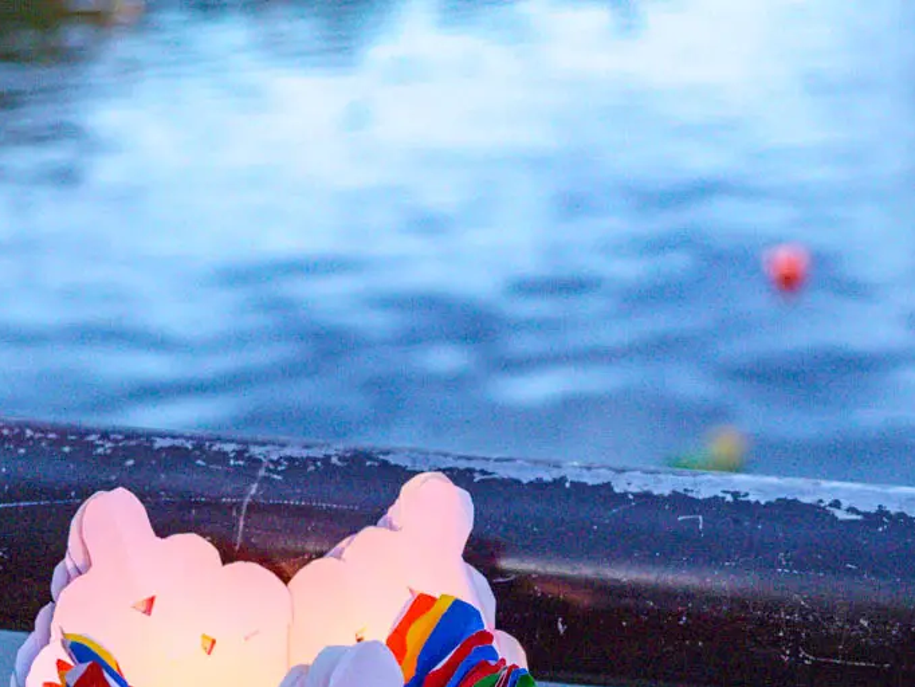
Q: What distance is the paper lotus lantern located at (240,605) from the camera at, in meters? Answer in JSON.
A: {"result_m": 0.812}
